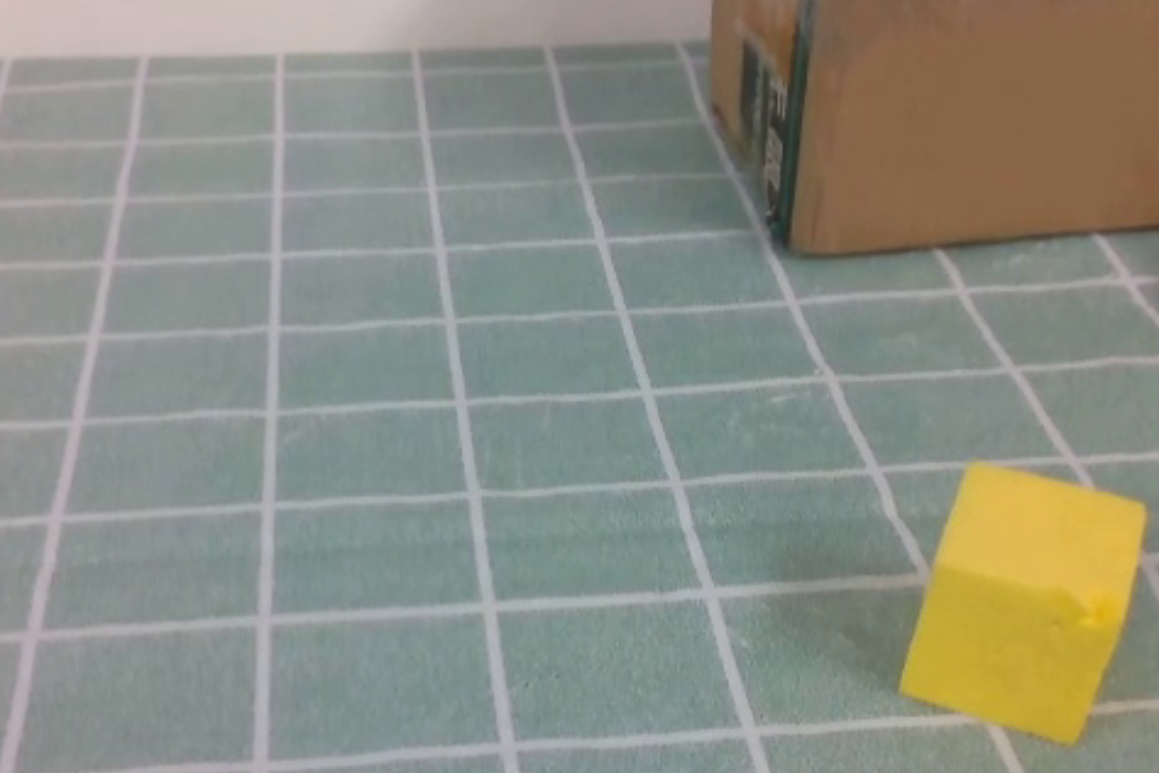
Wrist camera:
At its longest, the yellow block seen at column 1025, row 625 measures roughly 49 mm.
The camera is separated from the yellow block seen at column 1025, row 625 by 278 mm.
